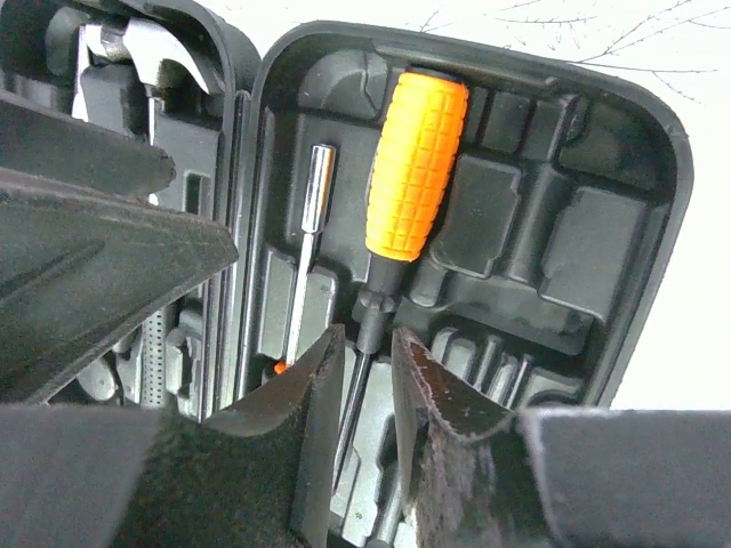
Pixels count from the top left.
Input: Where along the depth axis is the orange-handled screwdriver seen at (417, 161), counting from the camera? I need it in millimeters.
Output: Roughly 148mm from the viewpoint.
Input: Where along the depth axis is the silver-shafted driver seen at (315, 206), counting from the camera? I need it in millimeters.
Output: Roughly 177mm from the viewpoint.
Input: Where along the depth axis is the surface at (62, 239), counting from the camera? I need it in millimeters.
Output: Roughly 96mm from the viewpoint.
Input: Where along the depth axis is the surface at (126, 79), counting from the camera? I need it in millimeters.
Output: Roughly 196mm from the viewpoint.
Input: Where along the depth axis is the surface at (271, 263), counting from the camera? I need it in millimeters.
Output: Roughly 191mm from the viewpoint.
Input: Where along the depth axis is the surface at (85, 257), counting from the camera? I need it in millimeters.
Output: Roughly 101mm from the viewpoint.
